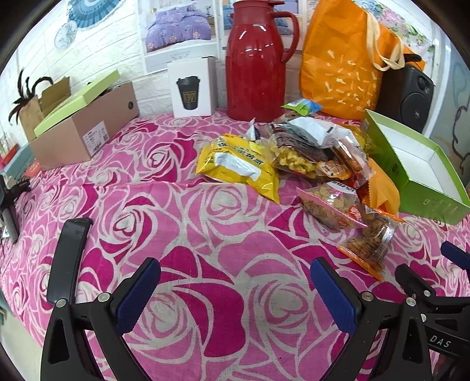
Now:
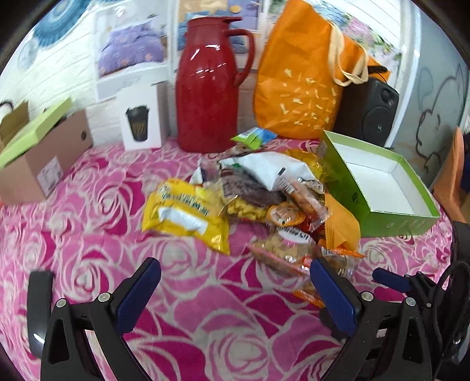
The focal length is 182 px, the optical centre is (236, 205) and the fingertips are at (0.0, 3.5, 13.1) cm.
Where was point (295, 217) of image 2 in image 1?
[342, 172]
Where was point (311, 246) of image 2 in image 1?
[356, 202]
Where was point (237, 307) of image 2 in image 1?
[284, 254]
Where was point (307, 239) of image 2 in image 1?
[353, 192]
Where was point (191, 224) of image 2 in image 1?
[245, 170]
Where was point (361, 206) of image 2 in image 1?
[400, 175]
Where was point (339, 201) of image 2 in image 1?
[381, 167]
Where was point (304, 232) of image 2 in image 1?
[350, 187]
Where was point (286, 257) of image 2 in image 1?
[334, 205]
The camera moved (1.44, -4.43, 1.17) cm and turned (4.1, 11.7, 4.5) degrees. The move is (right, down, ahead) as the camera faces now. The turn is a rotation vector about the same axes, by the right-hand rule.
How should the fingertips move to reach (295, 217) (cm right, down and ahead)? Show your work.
Same point in image 1: (342, 172)
Lens distortion: too large to triangulate
Depth ≈ 18.6 cm
Right of the camera ≈ 6.3 cm
Down from the camera ≈ 1.2 cm
From the fingertips = (right, down, depth) - fingertips = (6.3, 1.2, 18.6) - (0.0, 3.5, 13.1) = (6.3, -2.3, 5.5) cm
Would closing now pinch that exact spot? no
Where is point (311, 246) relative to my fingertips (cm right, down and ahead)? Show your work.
Same point in image 1: (356, 202)
Lens distortion: too large to triangulate
Depth ≈ 17.4 cm
Right of the camera ≈ 7.8 cm
Down from the camera ≈ 4.2 cm
From the fingertips = (right, down, depth) - fingertips = (7.8, 4.2, 17.4) - (0.0, 3.5, 13.1) = (7.8, 0.7, 4.3) cm
Would closing now pinch that exact spot? no
